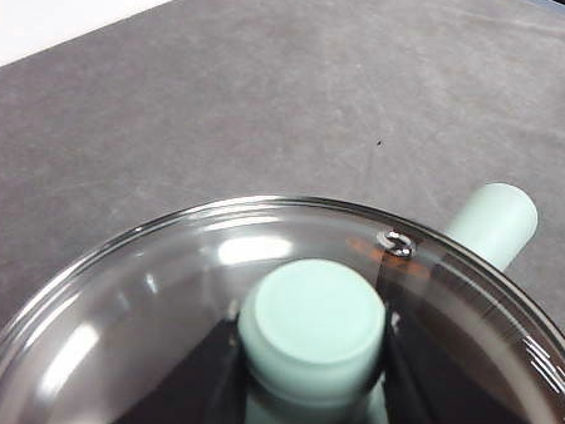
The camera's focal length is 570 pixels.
Q: Let me know the depth of the spot at pixel 564,353. Answer in mm. No need to be exact.
A: 161
Q: Taking depth into account, what's the distance between the spot at pixel 458,422 and the spot at pixel 564,353 in mm? No need to be exact.
A: 102
Q: What's the z-distance of the spot at pixel 212,31 from the camera in mm? No need to be exact.
A: 558
Q: Which is nearer to the camera, would you say: the spot at pixel 205,397 or the spot at pixel 451,208?
A: spot at pixel 205,397
Q: Quick one: depth of the spot at pixel 458,422 in mm? No need to be exact.
A: 77
